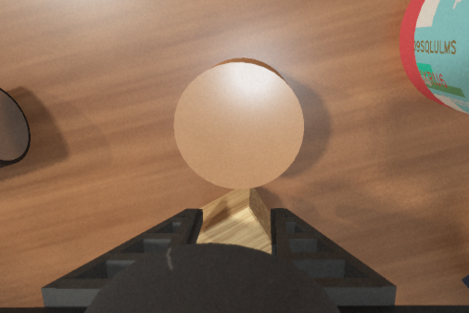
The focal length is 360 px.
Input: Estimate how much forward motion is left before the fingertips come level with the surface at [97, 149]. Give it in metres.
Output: 0.027 metres
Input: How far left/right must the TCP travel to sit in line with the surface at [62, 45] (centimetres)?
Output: left 7.2 centimetres
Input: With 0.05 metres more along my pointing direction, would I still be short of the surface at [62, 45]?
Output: no
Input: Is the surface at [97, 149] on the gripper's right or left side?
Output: left
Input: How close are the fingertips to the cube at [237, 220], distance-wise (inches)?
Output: 0.1 inches
